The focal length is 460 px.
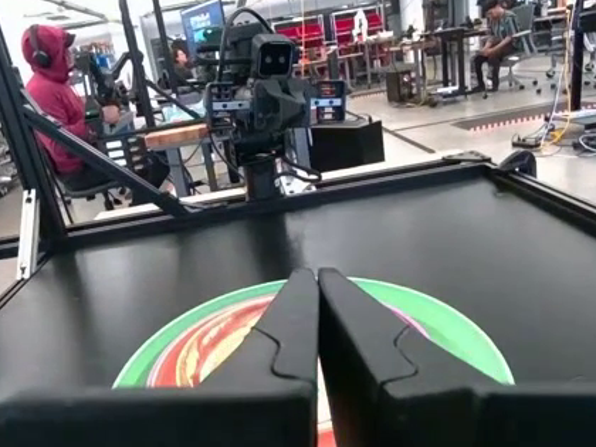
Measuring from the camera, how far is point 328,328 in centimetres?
8.5

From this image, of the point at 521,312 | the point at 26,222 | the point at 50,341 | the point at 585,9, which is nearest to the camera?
the point at 521,312

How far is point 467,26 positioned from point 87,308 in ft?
17.342

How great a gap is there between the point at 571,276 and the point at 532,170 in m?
0.341

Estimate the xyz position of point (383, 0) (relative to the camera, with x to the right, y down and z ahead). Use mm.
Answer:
(898, -2354, 4913)

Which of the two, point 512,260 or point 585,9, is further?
point 585,9

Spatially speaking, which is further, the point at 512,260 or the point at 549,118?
the point at 549,118

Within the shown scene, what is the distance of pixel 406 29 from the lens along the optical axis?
504.7 cm

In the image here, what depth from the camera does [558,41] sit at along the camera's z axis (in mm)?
5028

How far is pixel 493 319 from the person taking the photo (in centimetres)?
39.3

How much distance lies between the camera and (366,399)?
67 millimetres

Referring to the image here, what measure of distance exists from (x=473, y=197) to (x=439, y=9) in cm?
498.2

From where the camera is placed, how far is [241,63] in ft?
1.914

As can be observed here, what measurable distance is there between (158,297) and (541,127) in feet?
14.378

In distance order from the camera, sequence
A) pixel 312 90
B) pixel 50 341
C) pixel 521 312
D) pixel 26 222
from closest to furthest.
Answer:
pixel 521 312
pixel 50 341
pixel 312 90
pixel 26 222

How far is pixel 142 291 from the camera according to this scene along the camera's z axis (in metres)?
0.535

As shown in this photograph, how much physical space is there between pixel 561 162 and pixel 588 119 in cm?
73.0

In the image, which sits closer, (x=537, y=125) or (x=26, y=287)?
(x=26, y=287)

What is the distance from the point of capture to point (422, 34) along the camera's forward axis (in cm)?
494.5

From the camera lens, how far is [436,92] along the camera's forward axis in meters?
5.238

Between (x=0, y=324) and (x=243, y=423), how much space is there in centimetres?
59.1

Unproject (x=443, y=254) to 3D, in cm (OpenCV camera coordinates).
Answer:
(15.8, 3.4, 51.8)

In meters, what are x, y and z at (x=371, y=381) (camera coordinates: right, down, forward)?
(0.010, 0.022, 0.065)
